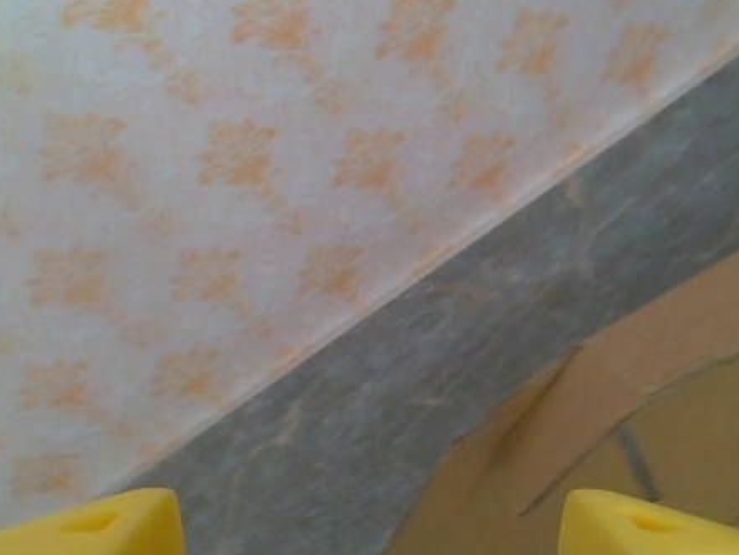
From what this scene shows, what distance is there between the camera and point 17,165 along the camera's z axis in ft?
1.272

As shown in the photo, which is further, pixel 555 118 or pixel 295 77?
pixel 555 118

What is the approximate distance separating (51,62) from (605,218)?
14.52 inches

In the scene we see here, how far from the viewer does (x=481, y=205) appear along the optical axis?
0.529 metres

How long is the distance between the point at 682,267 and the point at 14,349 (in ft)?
1.477

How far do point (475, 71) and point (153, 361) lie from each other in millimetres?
321

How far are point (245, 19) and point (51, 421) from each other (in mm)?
333

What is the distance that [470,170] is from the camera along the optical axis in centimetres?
50.8

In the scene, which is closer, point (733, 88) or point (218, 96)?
point (218, 96)

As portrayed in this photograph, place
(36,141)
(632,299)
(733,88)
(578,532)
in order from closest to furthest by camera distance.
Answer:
(578,532) → (36,141) → (632,299) → (733,88)

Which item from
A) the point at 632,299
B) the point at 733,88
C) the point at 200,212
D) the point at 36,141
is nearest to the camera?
the point at 36,141

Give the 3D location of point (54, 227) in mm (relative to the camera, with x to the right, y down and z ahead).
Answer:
(-202, -32, 417)

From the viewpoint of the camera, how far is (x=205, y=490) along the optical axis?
1.587ft

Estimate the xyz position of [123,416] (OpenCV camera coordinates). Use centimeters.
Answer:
(-19.6, 11.1, 52.1)

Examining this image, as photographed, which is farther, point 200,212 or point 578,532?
point 200,212

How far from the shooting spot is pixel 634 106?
525 mm

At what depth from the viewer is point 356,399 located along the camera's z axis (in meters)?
0.471

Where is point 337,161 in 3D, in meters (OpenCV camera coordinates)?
(-0.023, -0.081, 0.464)

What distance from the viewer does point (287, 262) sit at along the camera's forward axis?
49.5cm

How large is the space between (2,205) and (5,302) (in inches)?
2.86

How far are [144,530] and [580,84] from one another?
1.619 ft

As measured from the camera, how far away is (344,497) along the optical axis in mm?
426

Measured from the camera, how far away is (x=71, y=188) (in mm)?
407
